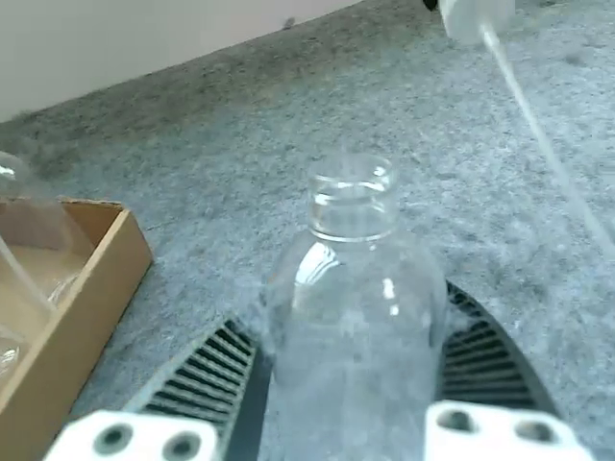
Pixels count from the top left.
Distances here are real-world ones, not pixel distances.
How far does the spot at (377, 102) sit from the spot at (97, 302)? Use a full sentence. Answer: The distance of the spot at (97, 302) from the spot at (377, 102) is about 24.1 cm.
Tell which is farther away: the spot at (600, 443) or the spot at (547, 171). Use a full sentence. Answer: Comparing the spot at (600, 443) with the spot at (547, 171), the object at greater depth is the spot at (547, 171).
Need depth of the spot at (270, 90) from the camera. Use a full sentence. Answer: The spot at (270, 90) appears at a camera distance of 36.4 cm.
Range to the spot at (377, 102)? Use a full sentence. Answer: From the viewpoint of this photo, the spot at (377, 102) is 33.6 cm away.
Which is the closer of the two, the spot at (97, 302) or the spot at (578, 60)? Use a full sentence. Answer: Of the spot at (97, 302) and the spot at (578, 60), the shallower in depth is the spot at (97, 302).
Find the distance between the spot at (270, 90) and the spot at (547, 171). Use a full sentence. Answer: The Euclidean distance from the spot at (270, 90) to the spot at (547, 171) measures 21.8 cm.
how far away is the spot at (345, 47) from the camera in this shot
Use a full sentence. Answer: The camera is separated from the spot at (345, 47) by 39.4 cm.
